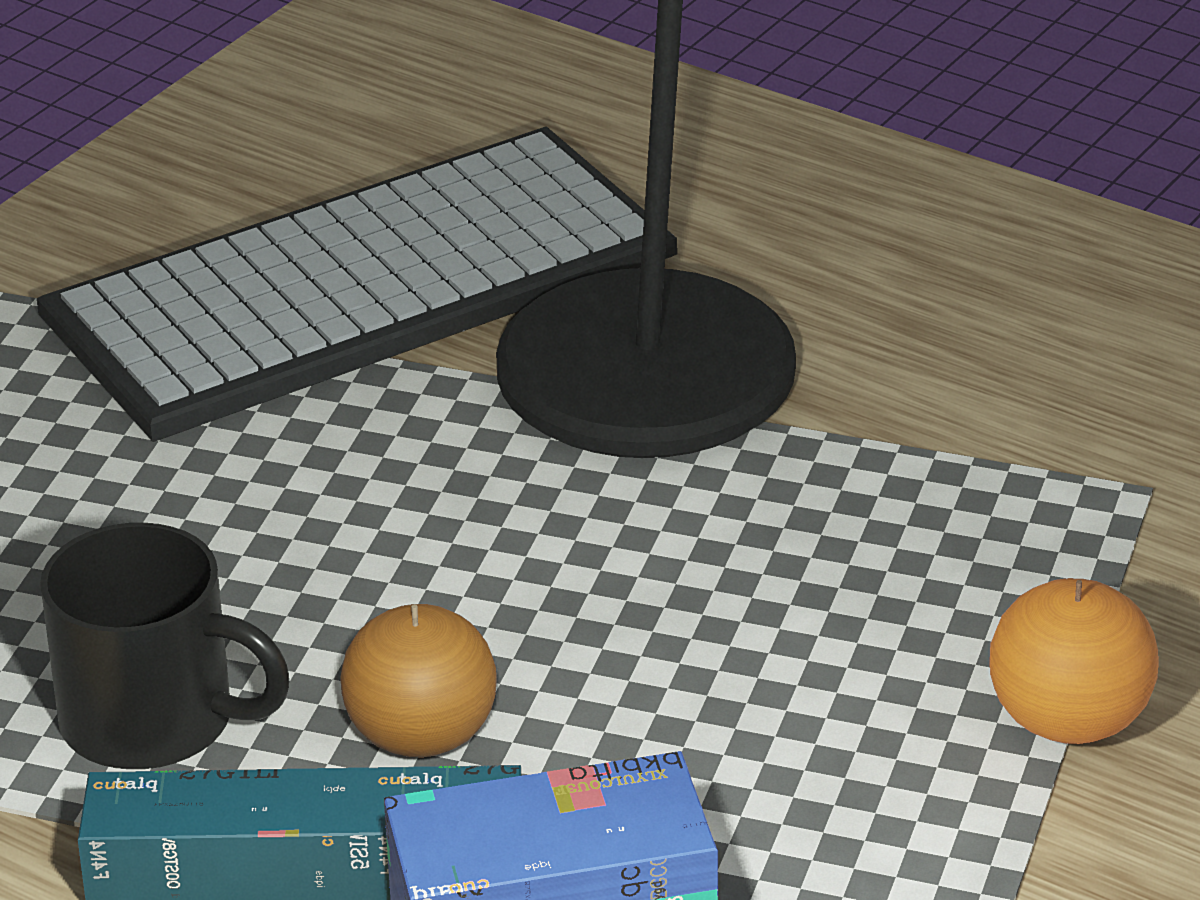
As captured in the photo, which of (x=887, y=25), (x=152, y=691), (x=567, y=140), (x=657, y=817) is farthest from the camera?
(x=887, y=25)

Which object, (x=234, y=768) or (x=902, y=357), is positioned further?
(x=902, y=357)

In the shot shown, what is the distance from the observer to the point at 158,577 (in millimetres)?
1727

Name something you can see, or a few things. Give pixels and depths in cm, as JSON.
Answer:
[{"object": "mug", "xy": [153, 667], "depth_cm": 166.6}, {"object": "keyboard", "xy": [346, 281], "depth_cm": 197.2}]

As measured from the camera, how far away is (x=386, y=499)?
6.076 feet

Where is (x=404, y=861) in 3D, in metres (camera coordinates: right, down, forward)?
(-0.077, 0.162, 1.537)

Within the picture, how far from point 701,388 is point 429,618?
263 mm

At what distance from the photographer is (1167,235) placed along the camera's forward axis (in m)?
2.028

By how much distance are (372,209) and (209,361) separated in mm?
153

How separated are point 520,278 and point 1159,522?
0.357m

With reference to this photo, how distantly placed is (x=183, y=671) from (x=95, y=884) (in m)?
0.106

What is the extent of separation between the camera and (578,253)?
78.33 inches

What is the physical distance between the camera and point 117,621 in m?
1.740

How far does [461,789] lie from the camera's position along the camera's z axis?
1571mm

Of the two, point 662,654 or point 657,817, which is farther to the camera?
point 662,654

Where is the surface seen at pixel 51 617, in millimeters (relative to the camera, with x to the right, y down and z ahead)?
(-234, 72, 1669)

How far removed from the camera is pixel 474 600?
1.789 metres

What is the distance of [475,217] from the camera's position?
201.8 centimetres
